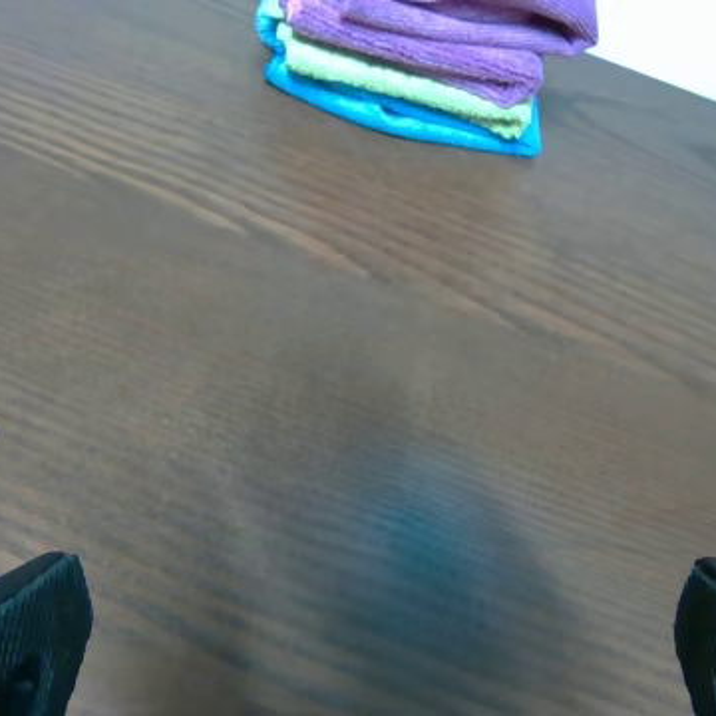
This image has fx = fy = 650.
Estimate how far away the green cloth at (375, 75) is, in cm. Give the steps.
Physical span ≈ 14.8 cm
Edge pixels: (285, 46), (527, 125)
Apparent span = sqrt((527 - 285)^2 + (125 - 46)^2) = 255 px
Depth = focal length * physical span / apparent span = 650 * 14.8 / 255 = 37.7 cm
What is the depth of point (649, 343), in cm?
32.6
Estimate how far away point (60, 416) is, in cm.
22.5
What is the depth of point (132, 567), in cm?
20.0
